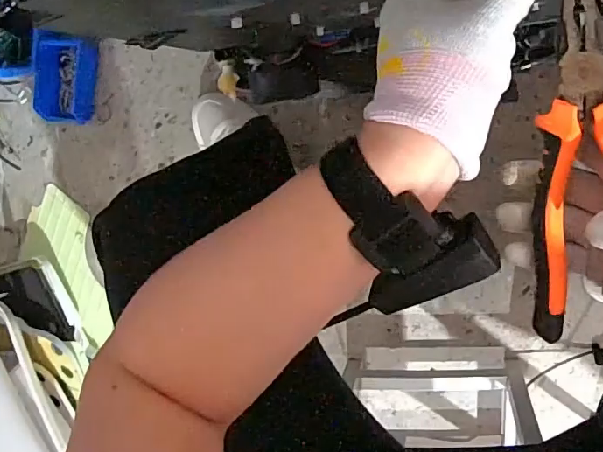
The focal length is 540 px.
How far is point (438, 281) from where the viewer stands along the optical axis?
274 mm

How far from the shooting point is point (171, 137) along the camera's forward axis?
860mm

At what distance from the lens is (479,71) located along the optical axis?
0.217m

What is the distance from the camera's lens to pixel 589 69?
23.8 centimetres

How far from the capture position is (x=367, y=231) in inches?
9.42

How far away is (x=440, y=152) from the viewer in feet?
0.746

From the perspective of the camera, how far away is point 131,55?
2.795 feet

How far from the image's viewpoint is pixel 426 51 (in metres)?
0.220
